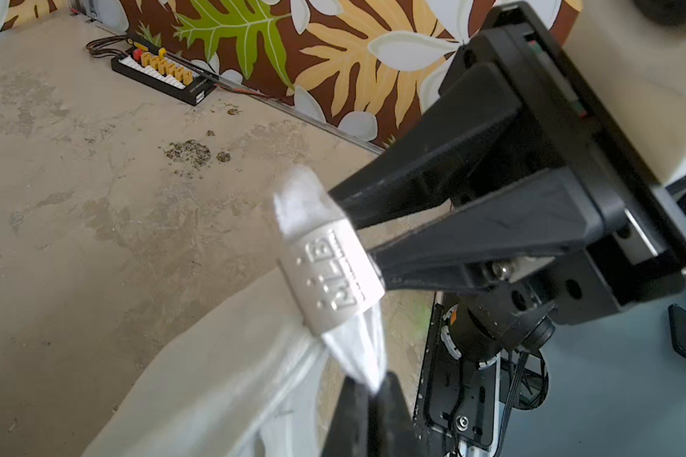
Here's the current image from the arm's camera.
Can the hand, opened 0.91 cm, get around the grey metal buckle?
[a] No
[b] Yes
a
